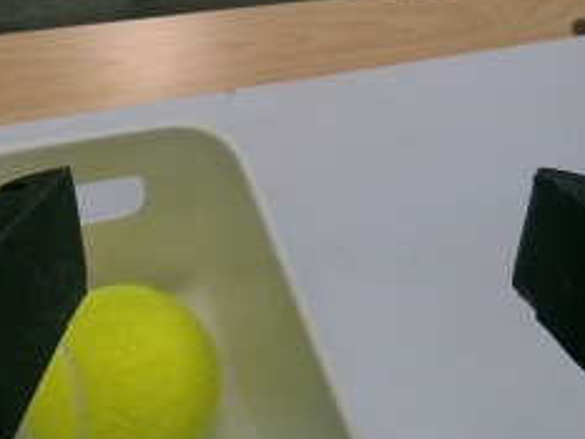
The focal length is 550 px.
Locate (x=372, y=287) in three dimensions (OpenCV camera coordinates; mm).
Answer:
(39, 34, 271)

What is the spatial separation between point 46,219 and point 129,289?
0.335 ft

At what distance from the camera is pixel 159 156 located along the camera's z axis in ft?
0.61

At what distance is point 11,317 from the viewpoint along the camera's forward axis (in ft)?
0.24

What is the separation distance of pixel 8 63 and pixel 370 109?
0.23 meters

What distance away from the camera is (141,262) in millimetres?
222

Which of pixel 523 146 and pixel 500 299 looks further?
pixel 523 146

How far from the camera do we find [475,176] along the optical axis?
0.33m

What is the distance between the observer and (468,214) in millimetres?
311

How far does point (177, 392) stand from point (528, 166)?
26.6 centimetres

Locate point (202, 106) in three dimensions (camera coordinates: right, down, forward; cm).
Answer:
(-5.3, -6.6, 31.9)

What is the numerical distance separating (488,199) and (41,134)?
250mm

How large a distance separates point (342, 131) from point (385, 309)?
0.386 feet

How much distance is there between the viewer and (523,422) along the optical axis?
0.804ft

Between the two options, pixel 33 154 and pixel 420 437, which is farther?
pixel 420 437

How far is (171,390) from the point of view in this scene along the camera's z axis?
166mm

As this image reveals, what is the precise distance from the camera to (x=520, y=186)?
33.2cm

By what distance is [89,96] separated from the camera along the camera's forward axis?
1.100 feet

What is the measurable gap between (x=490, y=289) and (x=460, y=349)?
0.137ft

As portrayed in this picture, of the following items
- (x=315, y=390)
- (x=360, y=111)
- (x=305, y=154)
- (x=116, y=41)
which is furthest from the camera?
(x=116, y=41)

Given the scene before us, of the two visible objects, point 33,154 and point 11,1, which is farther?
point 11,1

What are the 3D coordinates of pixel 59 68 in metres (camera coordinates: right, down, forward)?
(-0.149, -0.096, 0.344)

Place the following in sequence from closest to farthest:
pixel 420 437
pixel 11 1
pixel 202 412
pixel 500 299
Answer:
pixel 202 412 → pixel 420 437 → pixel 500 299 → pixel 11 1
